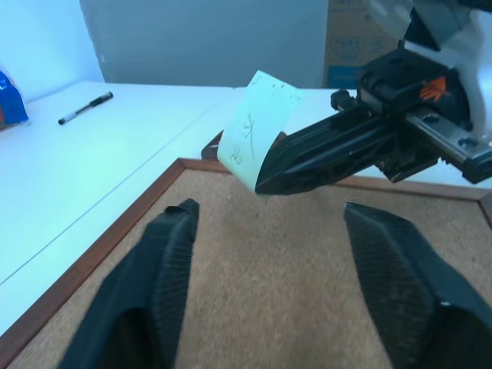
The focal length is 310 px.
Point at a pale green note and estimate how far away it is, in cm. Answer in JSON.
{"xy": [269, 104], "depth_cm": 16.1}
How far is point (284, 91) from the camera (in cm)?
15.8
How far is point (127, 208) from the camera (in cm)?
26.2
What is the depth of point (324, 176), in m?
0.153
